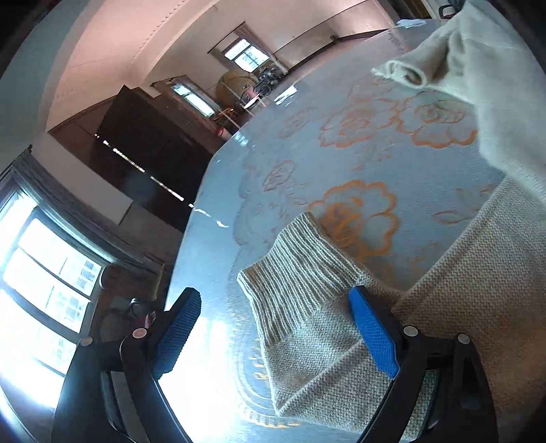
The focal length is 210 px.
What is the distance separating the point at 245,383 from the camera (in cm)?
12.1

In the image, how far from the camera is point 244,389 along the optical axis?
119 mm

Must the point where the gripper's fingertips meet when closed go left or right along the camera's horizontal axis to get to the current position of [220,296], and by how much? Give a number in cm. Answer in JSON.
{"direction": "left", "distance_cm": 5.3}

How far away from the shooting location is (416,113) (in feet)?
0.451

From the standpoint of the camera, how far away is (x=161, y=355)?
2.36 inches

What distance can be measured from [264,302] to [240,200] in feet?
0.587

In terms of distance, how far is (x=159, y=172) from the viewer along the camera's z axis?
282.7 centimetres

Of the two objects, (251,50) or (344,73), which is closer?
(344,73)

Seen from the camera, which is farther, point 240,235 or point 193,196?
point 193,196

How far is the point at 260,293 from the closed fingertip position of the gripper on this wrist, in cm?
2.5

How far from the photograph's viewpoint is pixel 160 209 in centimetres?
270.8

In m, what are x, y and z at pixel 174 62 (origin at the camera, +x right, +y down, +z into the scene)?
(-2.843, -4.868, 4.088)

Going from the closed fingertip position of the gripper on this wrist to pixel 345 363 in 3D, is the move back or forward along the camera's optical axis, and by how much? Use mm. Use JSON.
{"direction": "back", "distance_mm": 49}

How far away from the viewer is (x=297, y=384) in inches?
3.65

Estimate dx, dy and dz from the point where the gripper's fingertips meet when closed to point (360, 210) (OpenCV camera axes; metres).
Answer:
(0.061, -0.049, 0.006)

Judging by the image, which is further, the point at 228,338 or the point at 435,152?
the point at 228,338

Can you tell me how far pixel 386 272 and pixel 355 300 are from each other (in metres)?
0.024

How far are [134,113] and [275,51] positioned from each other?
5287mm

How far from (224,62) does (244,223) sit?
24.120 ft

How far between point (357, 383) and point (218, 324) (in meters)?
0.141

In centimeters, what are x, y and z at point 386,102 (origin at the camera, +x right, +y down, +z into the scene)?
(12.6, -14.4, 17.7)

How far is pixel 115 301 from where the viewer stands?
1.598 meters

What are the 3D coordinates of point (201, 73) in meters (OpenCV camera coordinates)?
(-2.311, -5.094, 5.051)

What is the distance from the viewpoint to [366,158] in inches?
6.20

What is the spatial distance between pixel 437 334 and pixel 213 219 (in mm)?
316

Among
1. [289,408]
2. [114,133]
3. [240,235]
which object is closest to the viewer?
[289,408]

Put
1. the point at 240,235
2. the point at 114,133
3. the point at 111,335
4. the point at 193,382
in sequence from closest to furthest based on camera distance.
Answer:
the point at 193,382 < the point at 240,235 < the point at 111,335 < the point at 114,133
